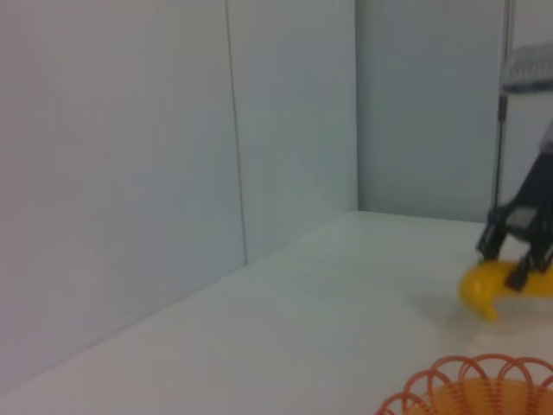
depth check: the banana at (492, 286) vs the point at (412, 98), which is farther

point at (412, 98)

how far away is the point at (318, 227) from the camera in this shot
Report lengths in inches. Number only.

37.6

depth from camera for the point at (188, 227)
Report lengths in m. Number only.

0.664

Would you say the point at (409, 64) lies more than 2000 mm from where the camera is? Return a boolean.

False

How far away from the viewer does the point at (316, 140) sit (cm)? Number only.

92.0

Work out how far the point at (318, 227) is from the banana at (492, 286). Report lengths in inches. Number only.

17.7

